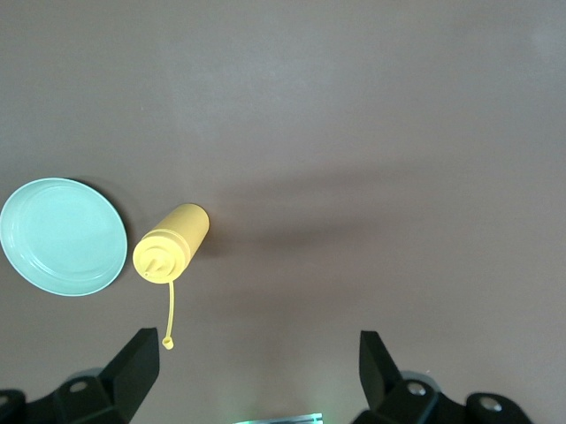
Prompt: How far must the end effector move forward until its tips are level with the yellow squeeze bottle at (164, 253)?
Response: Approx. 23.5 cm

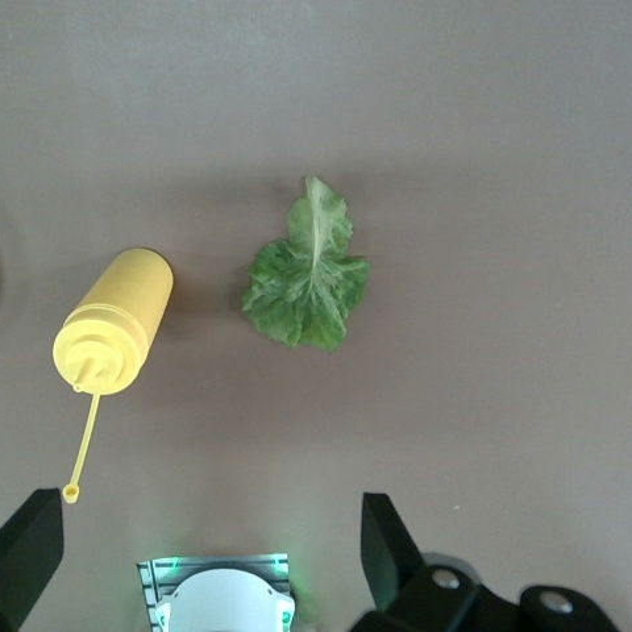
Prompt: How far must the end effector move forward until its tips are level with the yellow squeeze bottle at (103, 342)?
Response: Approx. 18.4 cm

